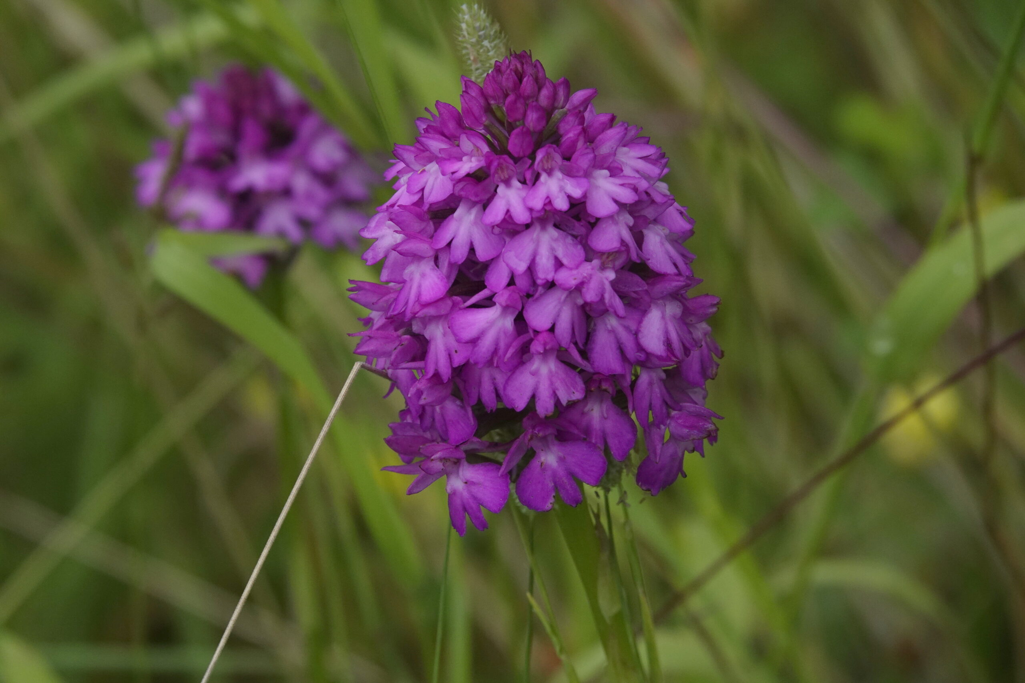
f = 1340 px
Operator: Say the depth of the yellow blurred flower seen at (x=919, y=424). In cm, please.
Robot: It's roughly 22.7 centimetres from the lens.
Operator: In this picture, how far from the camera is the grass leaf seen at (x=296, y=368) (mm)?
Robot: Approximately 162 millimetres.
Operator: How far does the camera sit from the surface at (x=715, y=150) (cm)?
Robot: Close to 20.7 centimetres.
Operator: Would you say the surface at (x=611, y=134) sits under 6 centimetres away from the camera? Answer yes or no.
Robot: No
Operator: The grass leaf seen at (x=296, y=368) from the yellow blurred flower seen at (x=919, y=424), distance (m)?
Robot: Estimated: 0.116 metres.
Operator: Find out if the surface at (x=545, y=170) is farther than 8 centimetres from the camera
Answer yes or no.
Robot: Yes
